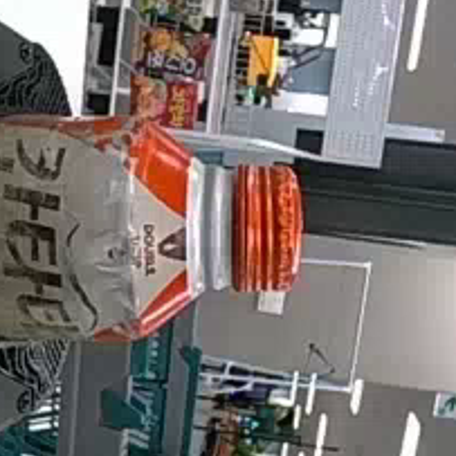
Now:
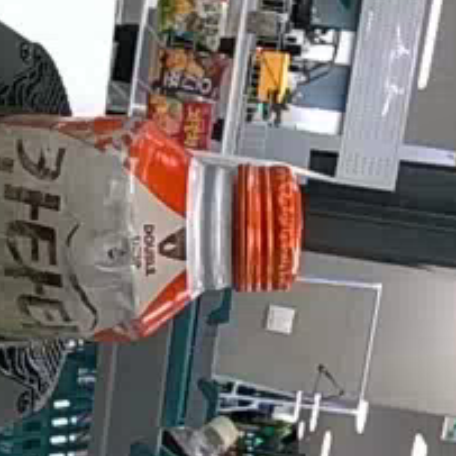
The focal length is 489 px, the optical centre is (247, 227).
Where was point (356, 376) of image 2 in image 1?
[346, 353]
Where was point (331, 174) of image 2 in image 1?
[317, 152]
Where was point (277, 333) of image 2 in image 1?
[268, 314]
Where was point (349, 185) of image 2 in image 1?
[335, 163]
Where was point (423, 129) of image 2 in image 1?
[407, 108]
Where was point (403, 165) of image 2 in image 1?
[388, 142]
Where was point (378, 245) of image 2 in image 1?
[365, 223]
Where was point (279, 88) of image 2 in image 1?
[269, 73]
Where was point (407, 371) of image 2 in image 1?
[397, 349]
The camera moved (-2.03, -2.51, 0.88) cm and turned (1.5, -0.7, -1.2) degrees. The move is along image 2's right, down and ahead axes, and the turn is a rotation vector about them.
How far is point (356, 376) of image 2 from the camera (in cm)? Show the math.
In image 1: (346, 353)
Lens distortion: small
With the camera's turn undone = (346, 353) rotated by (-1.5, 0.7, 1.2) degrees = (350, 369)
Disparity in y = 369 - 376 = -7 px, too small to triangulate
Depth by eye ≈ 237.9 cm
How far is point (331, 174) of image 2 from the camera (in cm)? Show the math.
In image 1: (317, 152)
Lens distortion: small
With the camera's turn undone = (317, 152) rotated by (-1.5, 0.7, 1.2) degrees = (324, 166)
Disparity in y = 166 - 174 = -8 px, too small to triangulate
Depth by eye ≈ 161.1 cm
